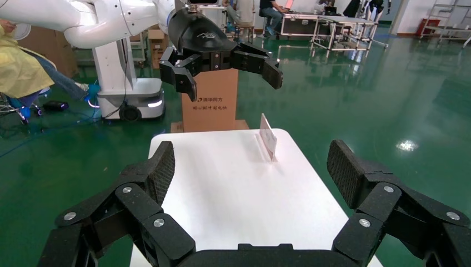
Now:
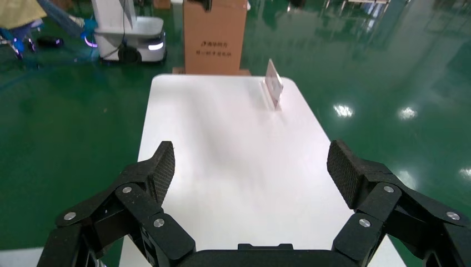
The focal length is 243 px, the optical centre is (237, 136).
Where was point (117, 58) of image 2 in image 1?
[118, 117]
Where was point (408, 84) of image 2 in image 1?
[400, 121]
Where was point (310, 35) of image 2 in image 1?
[300, 82]
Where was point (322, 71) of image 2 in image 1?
[315, 115]
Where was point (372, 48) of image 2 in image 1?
[360, 90]
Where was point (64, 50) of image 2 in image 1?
[68, 113]
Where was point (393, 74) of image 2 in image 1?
[384, 113]
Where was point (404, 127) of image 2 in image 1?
[403, 164]
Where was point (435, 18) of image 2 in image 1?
[413, 59]
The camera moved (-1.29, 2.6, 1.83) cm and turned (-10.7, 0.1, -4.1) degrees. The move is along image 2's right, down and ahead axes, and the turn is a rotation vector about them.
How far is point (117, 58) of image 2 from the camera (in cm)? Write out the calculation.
In image 1: (118, 117)
Lens distortion: small
Without the rotation = (118, 117) rotated by (10.7, -0.1, 4.1) degrees = (117, 61)
Disparity in y = 61 - 58 = 3 px, too small to triangulate
Depth ≈ 246.2 cm
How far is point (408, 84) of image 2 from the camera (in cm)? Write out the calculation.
In image 1: (400, 121)
Lens distortion: small
Without the rotation = (400, 121) rotated by (10.7, -0.1, 4.1) degrees = (406, 87)
Disparity in y = 87 - 84 = 3 px, too small to triangulate
Depth ≈ 260.5 cm
